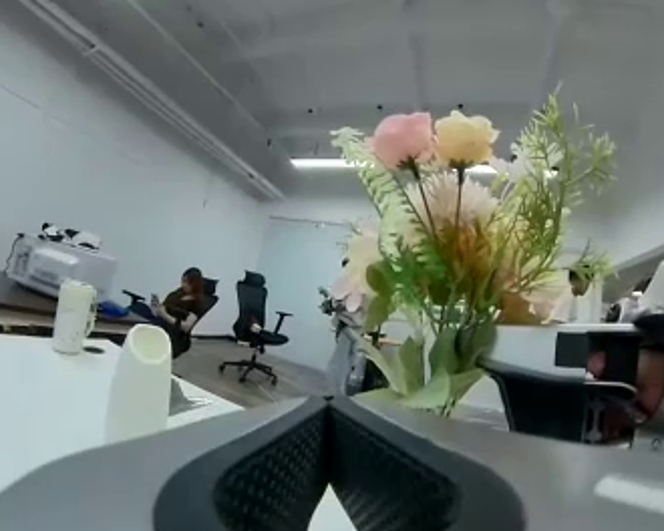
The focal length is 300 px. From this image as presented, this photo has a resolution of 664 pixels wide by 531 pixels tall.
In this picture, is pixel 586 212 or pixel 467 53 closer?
pixel 467 53

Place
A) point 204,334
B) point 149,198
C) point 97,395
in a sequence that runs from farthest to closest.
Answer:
1. point 204,334
2. point 149,198
3. point 97,395

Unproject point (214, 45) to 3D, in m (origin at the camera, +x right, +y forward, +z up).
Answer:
(-1.475, 3.103, 2.737)

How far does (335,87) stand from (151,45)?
238.5 centimetres

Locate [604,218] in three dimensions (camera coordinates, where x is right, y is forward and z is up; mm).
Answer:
(4141, 3652, 671)

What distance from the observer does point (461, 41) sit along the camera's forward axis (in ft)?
8.218

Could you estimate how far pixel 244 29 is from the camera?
2.844 metres

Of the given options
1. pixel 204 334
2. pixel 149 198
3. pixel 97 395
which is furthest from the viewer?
pixel 204 334

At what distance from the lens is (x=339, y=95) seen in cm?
383.7

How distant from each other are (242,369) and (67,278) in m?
2.838

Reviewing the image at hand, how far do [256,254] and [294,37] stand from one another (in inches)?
146.53

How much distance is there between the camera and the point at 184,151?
375.7 cm

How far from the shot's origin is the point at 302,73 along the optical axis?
3.496m

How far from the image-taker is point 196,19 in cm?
268.3

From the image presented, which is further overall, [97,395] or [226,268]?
[226,268]

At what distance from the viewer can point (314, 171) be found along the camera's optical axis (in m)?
5.486

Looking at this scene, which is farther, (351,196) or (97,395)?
(351,196)

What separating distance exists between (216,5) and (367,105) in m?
2.323

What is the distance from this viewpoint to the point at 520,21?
205.0 cm

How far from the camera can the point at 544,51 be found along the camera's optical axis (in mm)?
2250

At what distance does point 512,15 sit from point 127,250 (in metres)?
4.759

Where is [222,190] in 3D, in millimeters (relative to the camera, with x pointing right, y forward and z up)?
(-1748, 4571, 1194)

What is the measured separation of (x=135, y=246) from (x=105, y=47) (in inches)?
87.21
